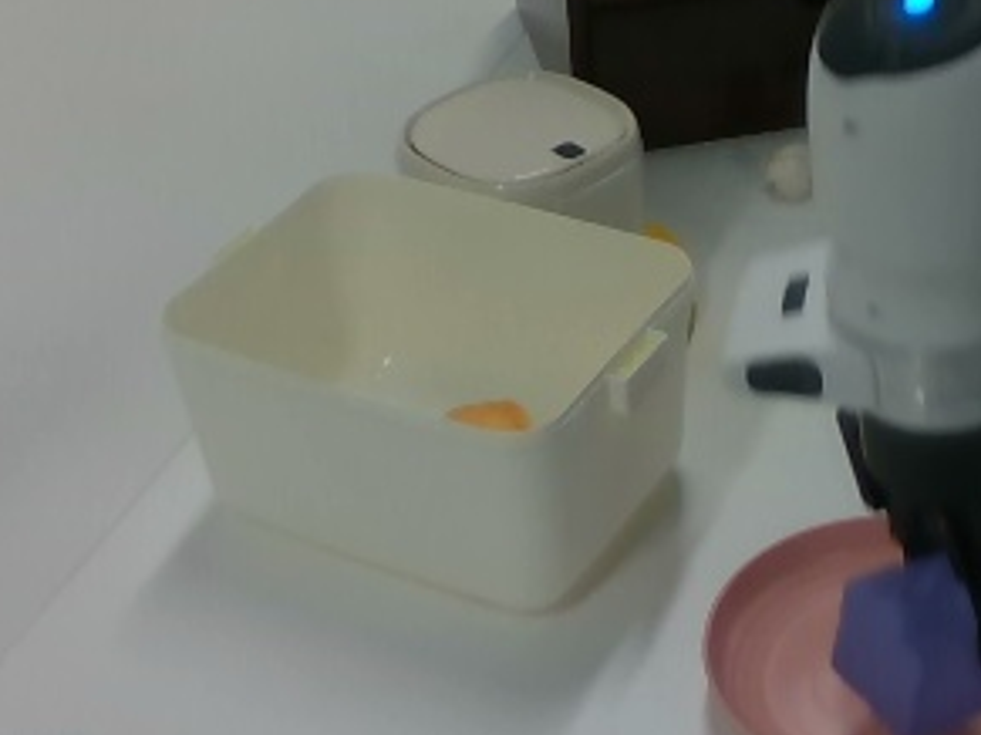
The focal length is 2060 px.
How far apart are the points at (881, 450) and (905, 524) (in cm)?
8.4
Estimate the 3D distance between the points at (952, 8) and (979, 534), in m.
0.255
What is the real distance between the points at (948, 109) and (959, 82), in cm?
1.0
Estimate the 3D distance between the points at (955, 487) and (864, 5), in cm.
21.6
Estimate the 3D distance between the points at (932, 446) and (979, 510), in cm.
4.4
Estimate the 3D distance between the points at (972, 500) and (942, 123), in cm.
20.0
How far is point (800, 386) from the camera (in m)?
0.805
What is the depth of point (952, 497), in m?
0.825
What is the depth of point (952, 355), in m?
0.758
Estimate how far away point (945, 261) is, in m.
0.724
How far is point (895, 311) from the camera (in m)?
0.752
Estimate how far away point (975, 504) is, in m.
0.829
